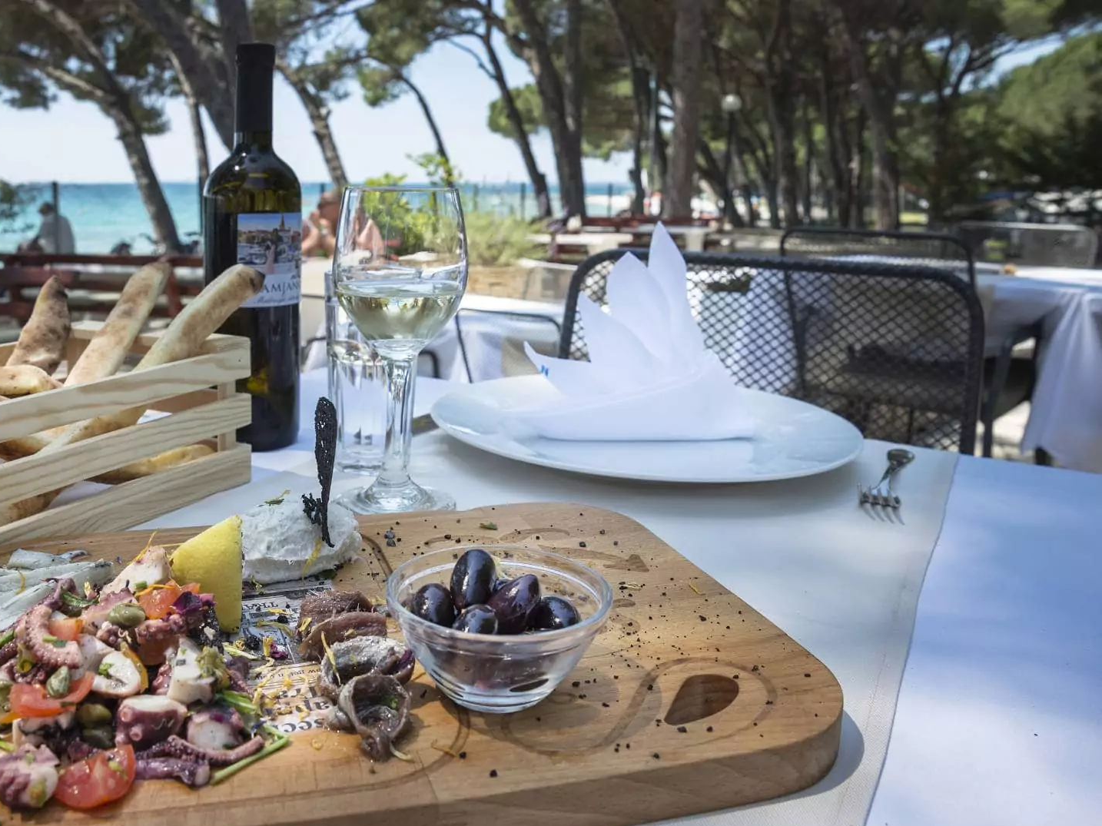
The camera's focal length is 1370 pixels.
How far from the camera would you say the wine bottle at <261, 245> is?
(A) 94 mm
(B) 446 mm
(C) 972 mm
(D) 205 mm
(C)

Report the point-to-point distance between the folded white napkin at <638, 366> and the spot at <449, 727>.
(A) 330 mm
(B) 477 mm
(B)

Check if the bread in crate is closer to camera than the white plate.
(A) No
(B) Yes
(B)

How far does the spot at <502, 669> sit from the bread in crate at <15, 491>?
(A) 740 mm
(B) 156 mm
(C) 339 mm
(C)

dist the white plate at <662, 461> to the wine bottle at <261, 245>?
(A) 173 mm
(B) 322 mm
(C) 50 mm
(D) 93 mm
(B)

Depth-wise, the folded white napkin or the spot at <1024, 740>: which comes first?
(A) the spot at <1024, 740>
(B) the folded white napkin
(A)

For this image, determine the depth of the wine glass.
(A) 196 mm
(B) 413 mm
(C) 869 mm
(C)

